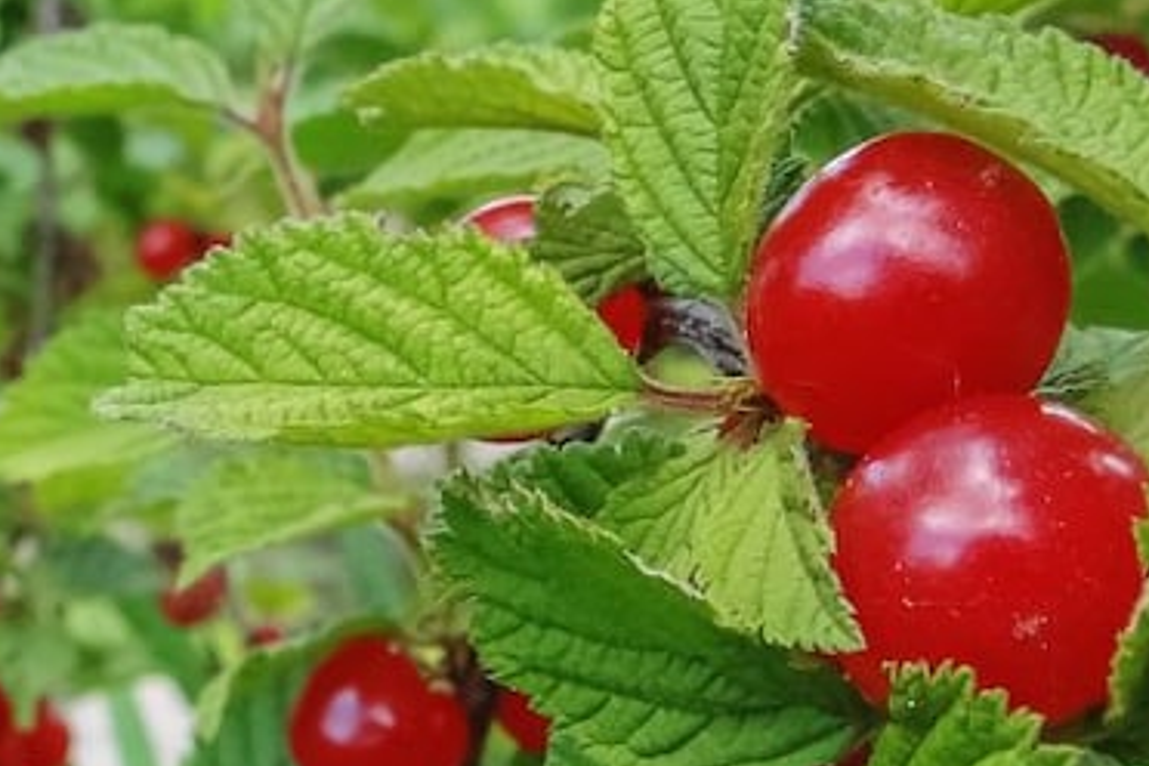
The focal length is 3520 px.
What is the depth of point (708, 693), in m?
0.140
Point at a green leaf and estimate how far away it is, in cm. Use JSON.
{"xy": [372, 341], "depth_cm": 14.5}
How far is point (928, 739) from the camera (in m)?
0.131
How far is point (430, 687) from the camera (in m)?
0.198
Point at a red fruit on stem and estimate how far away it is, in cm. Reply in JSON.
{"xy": [906, 285], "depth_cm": 13.6}
